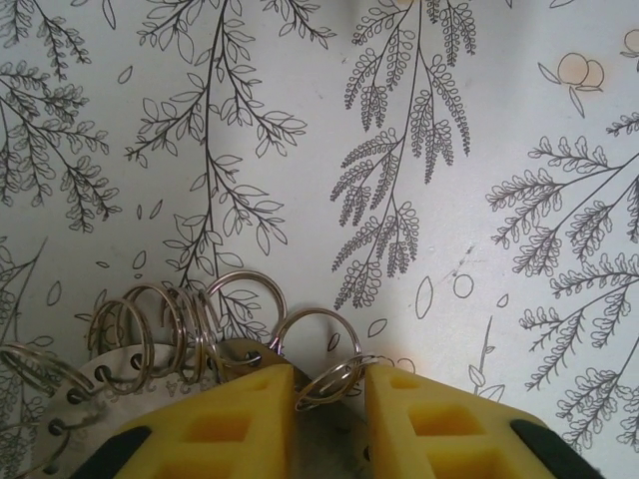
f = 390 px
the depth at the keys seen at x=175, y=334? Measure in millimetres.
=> about 101 mm
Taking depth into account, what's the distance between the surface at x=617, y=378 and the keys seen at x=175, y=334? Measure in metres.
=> about 0.120 m
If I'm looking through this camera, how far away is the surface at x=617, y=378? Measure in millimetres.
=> about 106 mm
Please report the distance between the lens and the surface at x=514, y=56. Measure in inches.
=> about 4.3 in
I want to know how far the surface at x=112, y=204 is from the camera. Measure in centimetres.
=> about 10.3 cm
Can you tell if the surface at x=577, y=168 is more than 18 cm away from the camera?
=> nope
